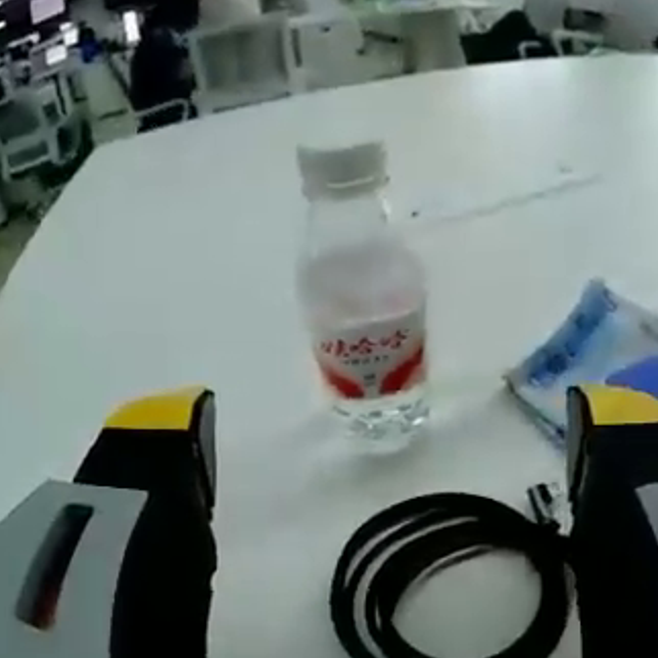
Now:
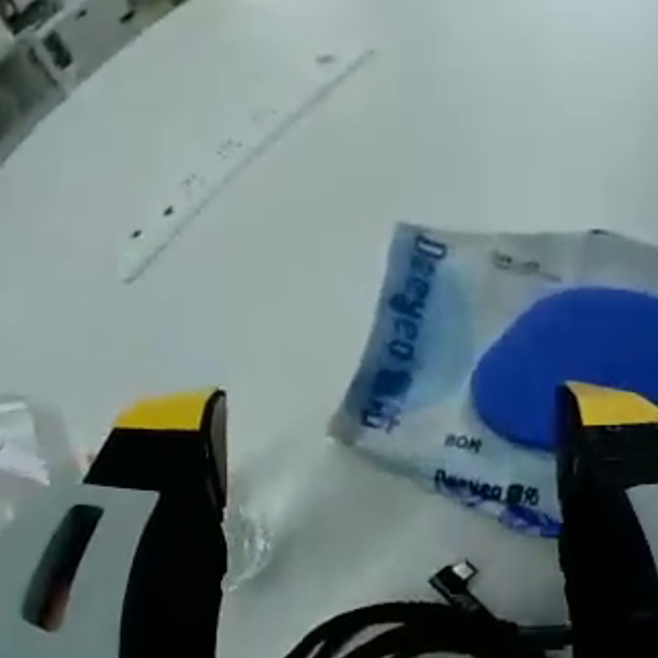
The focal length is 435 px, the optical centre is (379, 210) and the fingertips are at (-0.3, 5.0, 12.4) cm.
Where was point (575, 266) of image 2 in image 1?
out of view
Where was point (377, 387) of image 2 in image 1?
[549, 363]
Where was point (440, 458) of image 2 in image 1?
[564, 420]
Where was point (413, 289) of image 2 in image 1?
[590, 318]
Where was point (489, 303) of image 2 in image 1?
[627, 347]
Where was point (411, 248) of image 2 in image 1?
[598, 296]
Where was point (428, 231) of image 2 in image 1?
[610, 292]
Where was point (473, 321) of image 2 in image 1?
[613, 353]
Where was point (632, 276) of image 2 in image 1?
out of view
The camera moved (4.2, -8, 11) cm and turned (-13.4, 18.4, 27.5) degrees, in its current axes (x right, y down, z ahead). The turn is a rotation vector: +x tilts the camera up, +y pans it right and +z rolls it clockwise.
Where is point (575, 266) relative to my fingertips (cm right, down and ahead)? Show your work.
Match in image 1: out of view, so can't triangulate
Estimated depth ≈ 18.5 cm
Right of the camera ≈ 9.0 cm
Down from the camera ≈ 2.6 cm
Offset = (right, down, depth) - fingertips = (9.0, 2.6, 18.5) - (-0.3, 5.0, 12.4) = (9.3, -2.4, 6.1) cm
Between the fingers? no
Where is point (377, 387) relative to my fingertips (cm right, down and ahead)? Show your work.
Match in image 1: (549, 363)
Lens distortion: significant, but it mostly cancels in the depth
Corrected for the turn = (549, 363) rotated by (13.4, -18.4, -27.5) degrees = (425, 198)
Disparity in y = 198 - 387 = -189 px
Pixels from centre = 198 - 210 = -12 px
Depth = (focal length · move down - pixels from centre · move ahead) / disparity = (435 · (-8) - (-12) · 11) / (-189) = (-3480 - (-132)) / (-189) = -3348 / (-189) = 17.7 cm
Right of the camera ≈ -0.1 cm
Down from the camera ≈ 7.7 cm
Offset = (right, down, depth) - fingertips = (-0.1, 7.7, 17.7) - (-0.3, 5.0, 12.4) = (0.2, 2.7, 5.3) cm
Between the fingers? no
